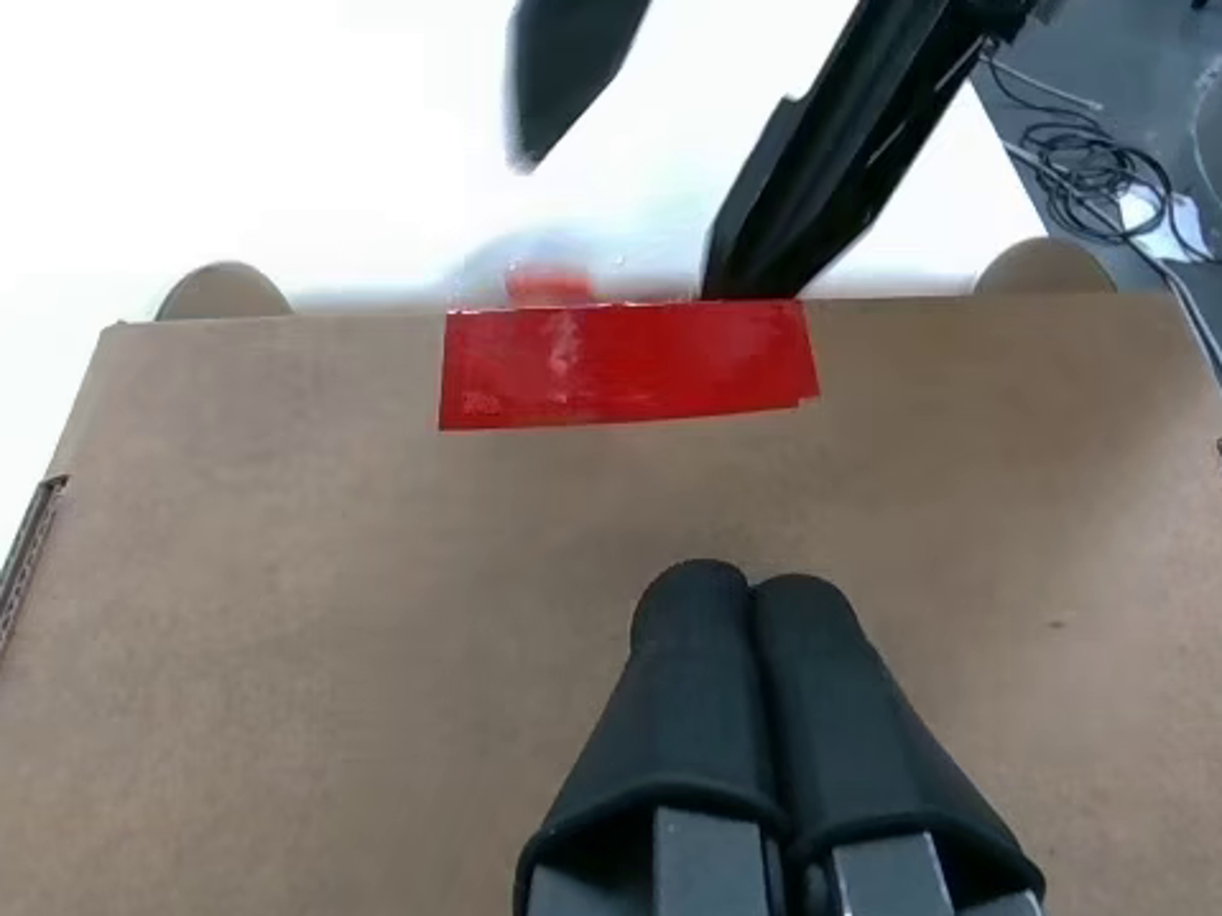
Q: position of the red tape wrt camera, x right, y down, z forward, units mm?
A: [-6, -28, 141]
